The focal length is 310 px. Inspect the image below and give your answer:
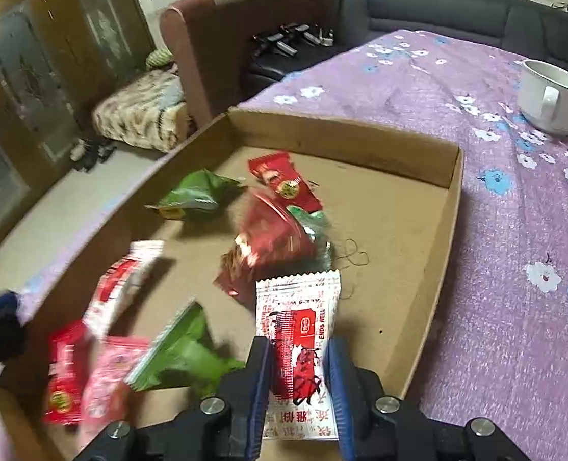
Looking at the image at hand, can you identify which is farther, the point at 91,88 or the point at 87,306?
the point at 91,88

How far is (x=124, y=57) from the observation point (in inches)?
96.57

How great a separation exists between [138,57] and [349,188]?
129.98 inches

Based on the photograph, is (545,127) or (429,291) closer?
(429,291)

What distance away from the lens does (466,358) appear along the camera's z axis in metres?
0.127

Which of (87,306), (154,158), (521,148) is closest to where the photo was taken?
(87,306)

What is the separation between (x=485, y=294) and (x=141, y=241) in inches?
9.33

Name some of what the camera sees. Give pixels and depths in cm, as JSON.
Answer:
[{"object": "white packet", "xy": [299, 323], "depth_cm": 12.3}]

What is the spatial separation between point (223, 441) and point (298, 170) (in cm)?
20.7

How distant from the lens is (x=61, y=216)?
1.867 metres

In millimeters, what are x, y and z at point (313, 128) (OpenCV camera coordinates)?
(23, -81, 239)

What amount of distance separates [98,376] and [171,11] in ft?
4.151

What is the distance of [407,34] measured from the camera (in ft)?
1.608

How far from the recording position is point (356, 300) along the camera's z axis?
0.160m

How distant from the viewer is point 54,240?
169.9 centimetres

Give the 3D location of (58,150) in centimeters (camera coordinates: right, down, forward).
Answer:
(-206.8, -79.7, 227.7)

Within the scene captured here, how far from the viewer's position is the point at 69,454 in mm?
120

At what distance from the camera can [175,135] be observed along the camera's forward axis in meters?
1.499
